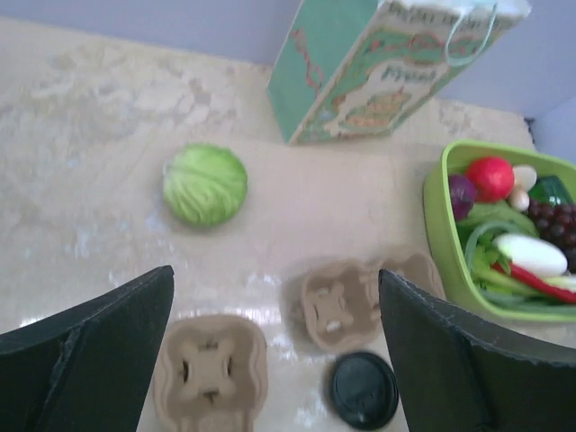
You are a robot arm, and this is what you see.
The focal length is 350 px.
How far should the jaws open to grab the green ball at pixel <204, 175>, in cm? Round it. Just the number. 9
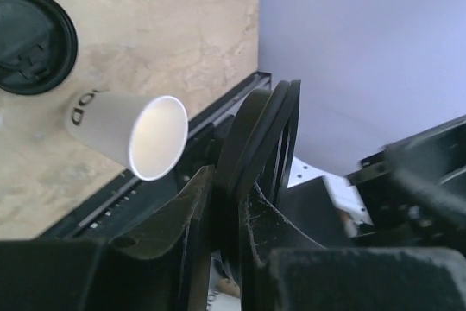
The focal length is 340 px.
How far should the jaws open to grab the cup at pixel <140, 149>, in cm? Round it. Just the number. 7
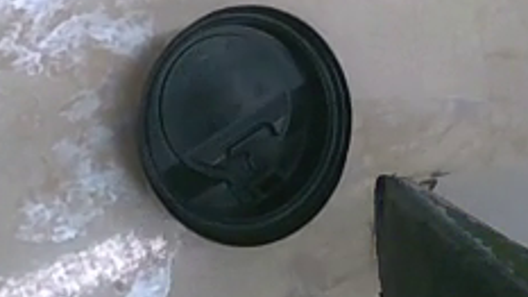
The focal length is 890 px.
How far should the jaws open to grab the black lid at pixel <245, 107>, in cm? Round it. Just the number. 9
